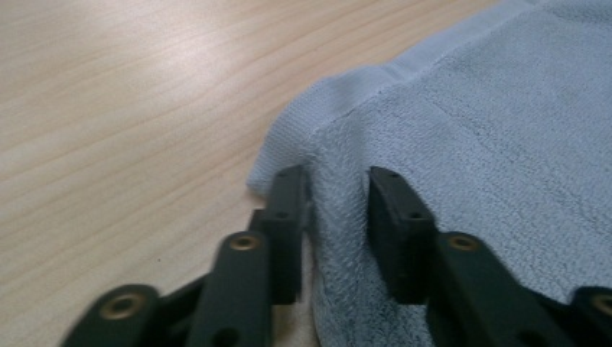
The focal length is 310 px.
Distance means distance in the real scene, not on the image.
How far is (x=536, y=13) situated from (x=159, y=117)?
0.228 meters

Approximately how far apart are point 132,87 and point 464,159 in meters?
0.143

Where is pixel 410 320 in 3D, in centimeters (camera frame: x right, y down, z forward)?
(2.8, 3.9, 8.2)

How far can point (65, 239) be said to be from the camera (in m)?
0.103

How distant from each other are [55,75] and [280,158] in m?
0.117

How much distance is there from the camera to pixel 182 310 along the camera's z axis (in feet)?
0.211

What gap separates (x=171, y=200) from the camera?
114 mm

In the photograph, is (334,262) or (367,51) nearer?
(334,262)

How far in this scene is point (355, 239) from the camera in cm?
8.9

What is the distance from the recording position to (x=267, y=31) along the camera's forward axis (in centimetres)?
16.9

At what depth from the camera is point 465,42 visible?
17.2 cm

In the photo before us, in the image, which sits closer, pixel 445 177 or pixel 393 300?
pixel 393 300

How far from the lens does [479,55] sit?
0.167m

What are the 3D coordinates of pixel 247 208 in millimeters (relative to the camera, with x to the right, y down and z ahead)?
(-21, 13, 115)

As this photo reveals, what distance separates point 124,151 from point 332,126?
0.270 feet

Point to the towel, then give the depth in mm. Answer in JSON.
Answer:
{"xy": [339, 217], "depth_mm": 90}

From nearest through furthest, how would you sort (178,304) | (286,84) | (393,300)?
(178,304), (393,300), (286,84)

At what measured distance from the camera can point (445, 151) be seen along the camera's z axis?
118 millimetres
